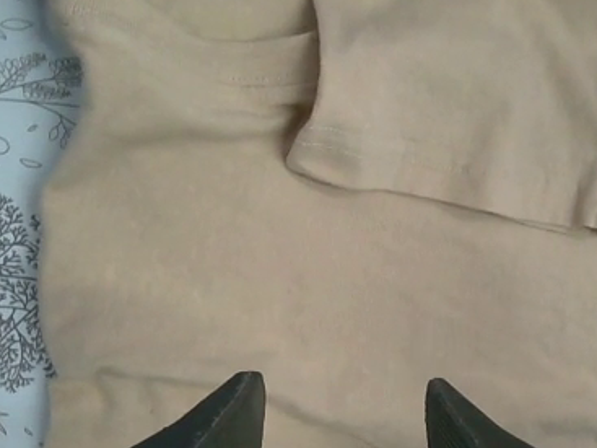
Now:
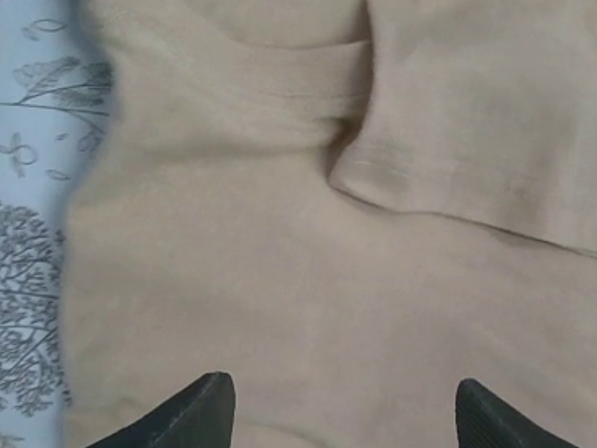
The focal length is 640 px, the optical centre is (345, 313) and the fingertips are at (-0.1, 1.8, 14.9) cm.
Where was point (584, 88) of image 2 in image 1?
[519, 70]
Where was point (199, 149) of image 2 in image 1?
[163, 135]
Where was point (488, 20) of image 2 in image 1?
[425, 9]
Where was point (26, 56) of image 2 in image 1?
out of view
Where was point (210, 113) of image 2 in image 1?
[172, 102]
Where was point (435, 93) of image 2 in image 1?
[379, 78]
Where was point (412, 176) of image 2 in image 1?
[364, 157]
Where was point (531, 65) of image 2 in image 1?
[467, 50]
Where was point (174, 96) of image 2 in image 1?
[138, 87]
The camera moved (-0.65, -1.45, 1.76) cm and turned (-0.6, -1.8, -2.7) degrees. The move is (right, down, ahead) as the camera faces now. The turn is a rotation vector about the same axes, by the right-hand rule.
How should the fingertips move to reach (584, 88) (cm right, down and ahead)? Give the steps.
Match in image 1: (519, 70)
Lens distortion: small
With the camera's turn undone = (519, 70) rotated by (0.6, 1.8, 2.7) degrees = (553, 69)
Parallax in x = 553 − 584 = -31 px
Pixels from centre = 553 − 345 = 208 px
Depth = (focal length × move right − pixels from centre × move ahead) ÷ parallax = (640 × (-0.65) − 208 × 1.76) ÷ (-31) = (-416 − 366.08) ÷ (-31) = -782.08 ÷ (-31) = 25.2 cm
Right of the camera = (x − centre x) × depth ÷ focal length = (584 − 345) × 25.2 ÷ 640 = 9.4 cm
Down from the camera = (y − centre y) × depth ÷ focal length = (88 − 313) × 25.2 ÷ 640 = -8.9 cm
Offset = (right, down, depth) − fingertips = (9.4, -8.9, 25.2) − (-0.1, 1.8, 14.9) = (9.5, -10.7, 10.3) cm
Is that point where the fingertips would close? no
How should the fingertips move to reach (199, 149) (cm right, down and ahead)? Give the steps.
Match in image 1: (163, 135)
Lens distortion: small
With the camera's turn undone = (163, 135) rotated by (0.6, 1.8, 2.7) degrees = (193, 121)
Parallax in y = 121 − 149 = -28 px
Pixels from centre = 121 − 313 = -192 px
Depth = (focal length × move down − pixels from centre × move ahead) ÷ parallax = (640 × (-1.45) − (-192) × 1.76) ÷ (-28) = (-928 − (-337.92)) ÷ (-28) = -590.08 ÷ (-28) = 21.1 cm
Right of the camera = (x − centre x) × depth ÷ focal length = (199 − 345) × 21.1 ÷ 640 = -4.8 cm
Down from the camera = (y − centre y) × depth ÷ focal length = (149 − 313) × 21.1 ÷ 640 = -5.4 cm
Offset = (right, down, depth) − fingertips = (-4.8, -5.4, 21.1) − (-0.1, 1.8, 14.9) = (-4.7, -7.2, 6.2) cm
Is that point where the fingertips would close? no
